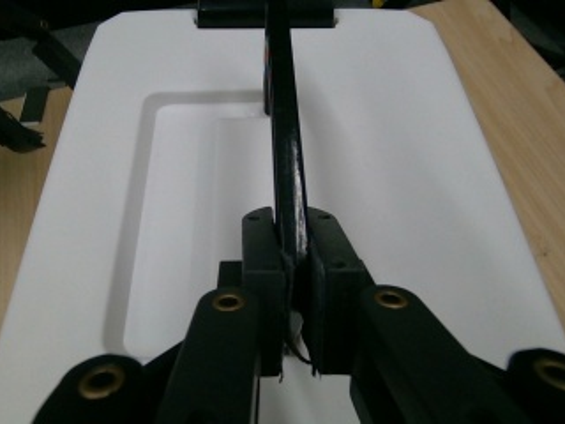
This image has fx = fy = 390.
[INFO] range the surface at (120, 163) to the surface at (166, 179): 0.02 m
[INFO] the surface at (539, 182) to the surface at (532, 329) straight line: 0.28 m
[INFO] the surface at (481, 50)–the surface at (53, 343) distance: 0.46 m
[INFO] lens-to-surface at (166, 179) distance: 0.16 m
